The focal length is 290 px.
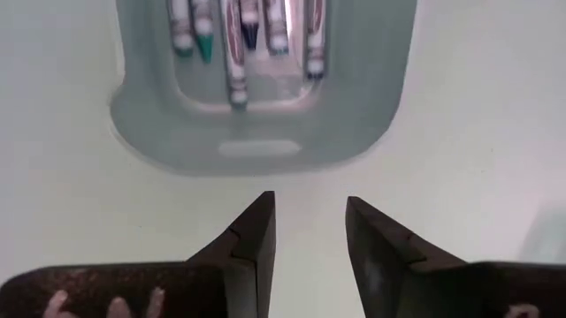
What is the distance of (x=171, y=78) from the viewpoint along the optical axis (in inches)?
5.30

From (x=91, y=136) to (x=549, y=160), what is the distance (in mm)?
309

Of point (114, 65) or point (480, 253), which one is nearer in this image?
point (114, 65)

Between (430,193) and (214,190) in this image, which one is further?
(430,193)

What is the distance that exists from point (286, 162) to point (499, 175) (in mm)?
164

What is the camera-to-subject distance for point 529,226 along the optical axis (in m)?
0.239

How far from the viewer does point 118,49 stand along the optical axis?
5.20 inches

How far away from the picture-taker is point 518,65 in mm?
183

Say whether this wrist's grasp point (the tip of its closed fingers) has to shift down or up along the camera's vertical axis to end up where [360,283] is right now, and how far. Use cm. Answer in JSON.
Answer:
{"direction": "down", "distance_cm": 2.0}

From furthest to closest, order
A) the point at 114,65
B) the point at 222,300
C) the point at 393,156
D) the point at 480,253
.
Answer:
the point at 480,253
the point at 393,156
the point at 114,65
the point at 222,300

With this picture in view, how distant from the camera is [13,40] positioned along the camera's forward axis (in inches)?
4.81

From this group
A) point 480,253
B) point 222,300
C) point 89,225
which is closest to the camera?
point 222,300

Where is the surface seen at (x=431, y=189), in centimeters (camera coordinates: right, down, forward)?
(10.2, 2.1, 20.1)

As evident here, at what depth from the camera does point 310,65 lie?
14.8 cm

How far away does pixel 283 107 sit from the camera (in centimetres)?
15.1

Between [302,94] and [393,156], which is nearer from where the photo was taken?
[302,94]

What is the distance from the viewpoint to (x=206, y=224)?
0.562ft

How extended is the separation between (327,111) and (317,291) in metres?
0.132

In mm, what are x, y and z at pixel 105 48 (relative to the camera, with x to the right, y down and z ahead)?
(-83, -52, 131)

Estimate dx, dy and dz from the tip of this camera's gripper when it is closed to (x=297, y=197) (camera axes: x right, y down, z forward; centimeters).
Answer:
(-0.3, 0.5, 7.0)

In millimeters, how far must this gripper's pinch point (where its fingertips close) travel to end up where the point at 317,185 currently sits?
71

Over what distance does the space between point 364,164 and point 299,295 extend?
10.5 centimetres

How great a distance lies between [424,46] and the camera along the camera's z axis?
0.165 metres

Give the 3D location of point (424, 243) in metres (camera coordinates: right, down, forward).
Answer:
(0.034, 0.020, 0.070)

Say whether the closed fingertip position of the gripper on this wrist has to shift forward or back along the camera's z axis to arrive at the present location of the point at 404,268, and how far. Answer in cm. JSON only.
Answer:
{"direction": "back", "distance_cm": 4.6}

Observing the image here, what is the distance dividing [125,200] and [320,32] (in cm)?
13.6

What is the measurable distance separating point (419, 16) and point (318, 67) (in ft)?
0.220
